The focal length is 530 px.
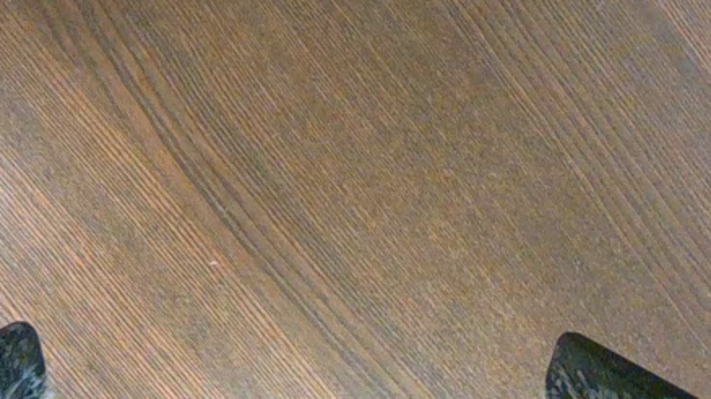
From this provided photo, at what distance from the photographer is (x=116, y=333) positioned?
0.844 feet

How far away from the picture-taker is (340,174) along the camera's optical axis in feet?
0.916

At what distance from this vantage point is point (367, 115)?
0.925 feet

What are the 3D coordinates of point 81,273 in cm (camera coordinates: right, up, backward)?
(-13.6, -3.7, -25.3)

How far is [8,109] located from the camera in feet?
0.799

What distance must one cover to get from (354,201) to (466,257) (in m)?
0.069

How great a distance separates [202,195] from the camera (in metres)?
0.265

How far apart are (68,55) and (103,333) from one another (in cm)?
14.1

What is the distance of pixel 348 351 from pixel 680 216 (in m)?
0.208

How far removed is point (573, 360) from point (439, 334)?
203 mm

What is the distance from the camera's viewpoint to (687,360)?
0.323 metres

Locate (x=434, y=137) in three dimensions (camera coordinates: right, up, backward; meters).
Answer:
(0.042, 0.034, -0.290)

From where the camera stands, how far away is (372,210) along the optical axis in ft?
0.930

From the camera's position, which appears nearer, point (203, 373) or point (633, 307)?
point (203, 373)

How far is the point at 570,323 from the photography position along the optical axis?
30.8cm

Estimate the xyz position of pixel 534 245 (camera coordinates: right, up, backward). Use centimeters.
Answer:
(9.8, -2.5, -30.3)

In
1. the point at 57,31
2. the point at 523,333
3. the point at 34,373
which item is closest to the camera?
the point at 34,373

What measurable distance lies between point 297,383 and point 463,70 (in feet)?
0.622

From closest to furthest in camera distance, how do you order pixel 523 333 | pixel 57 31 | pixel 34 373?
pixel 34 373
pixel 57 31
pixel 523 333

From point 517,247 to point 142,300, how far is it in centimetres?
20.2

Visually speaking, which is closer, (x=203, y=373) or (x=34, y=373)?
(x=34, y=373)

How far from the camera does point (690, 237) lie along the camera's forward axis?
1.060 feet
